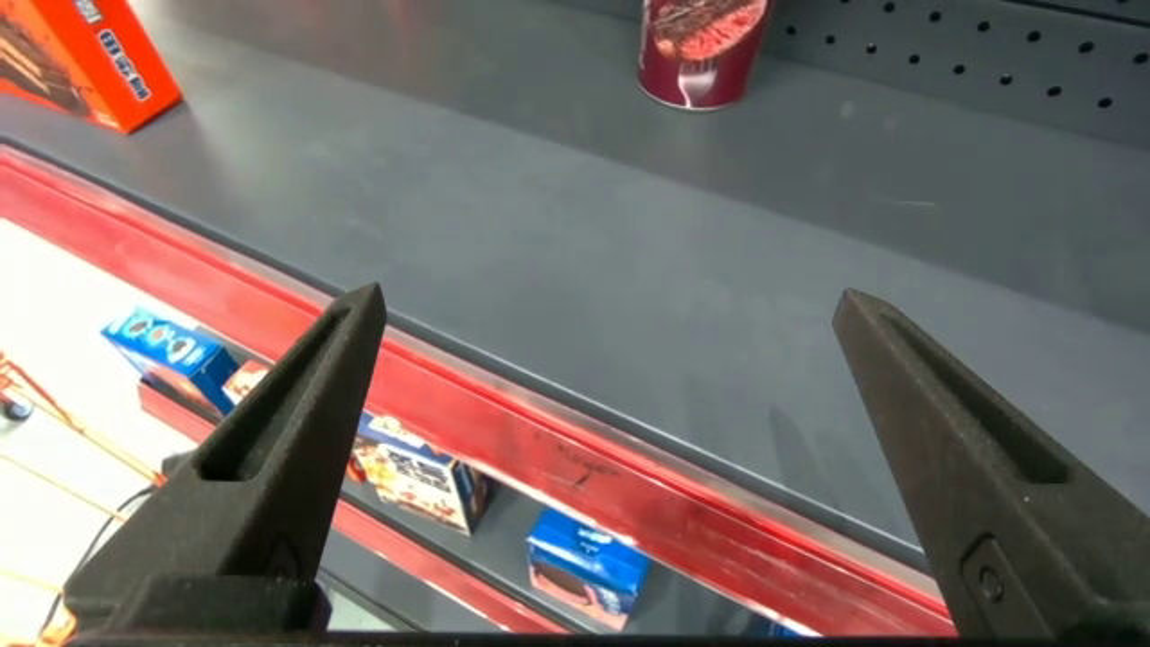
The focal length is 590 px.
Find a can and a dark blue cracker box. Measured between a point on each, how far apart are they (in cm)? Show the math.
Can: at (701, 44), depth: about 33.6 cm
Dark blue cracker box: at (588, 568), depth: about 44.4 cm
Difference across the image: about 35.0 cm
Depth difference = 44.4 - 33.6 = 10.8 cm
Straight-line distance = sqrt(difference across the image^2 + depth difference^2) = sqrt(35.0^2 + 10.8^2) = 36.6 cm
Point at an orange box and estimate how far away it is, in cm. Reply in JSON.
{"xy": [81, 65], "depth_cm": 29.1}
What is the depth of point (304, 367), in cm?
9.6
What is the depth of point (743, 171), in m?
0.332
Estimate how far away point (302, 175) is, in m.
0.303
